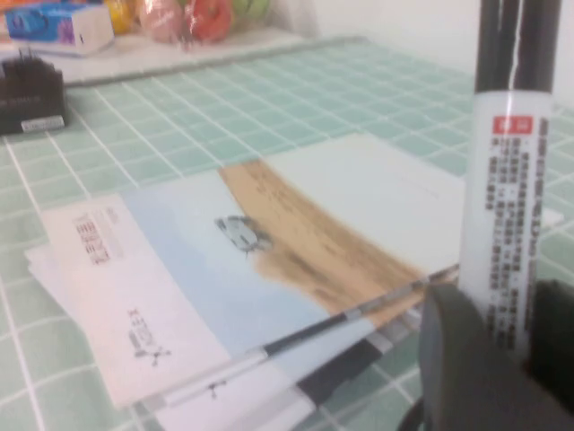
Hey, which is nearer the camera, the surface at column 387, row 360 or the surface at column 97, row 186? Answer: surface at column 387, row 360
Is the surface at column 102, row 207 in excess of 30 cm from the lens? Answer: Yep.
I want to know how far the surface at column 387, row 360 is from the surface at column 353, row 390. Report lengths in centimetres. A rough figure will do. Number only. Answer: 3
